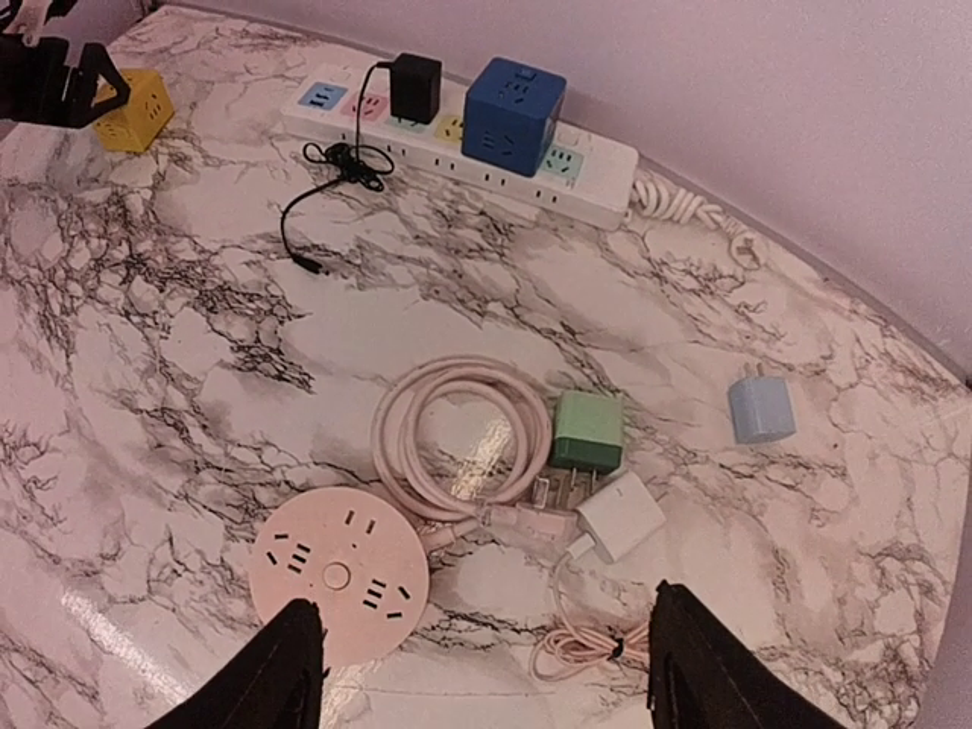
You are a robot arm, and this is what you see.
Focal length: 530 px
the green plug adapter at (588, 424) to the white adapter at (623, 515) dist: 5.8 centimetres
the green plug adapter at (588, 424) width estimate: 4.2 centimetres
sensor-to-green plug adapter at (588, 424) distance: 30.8 centimetres
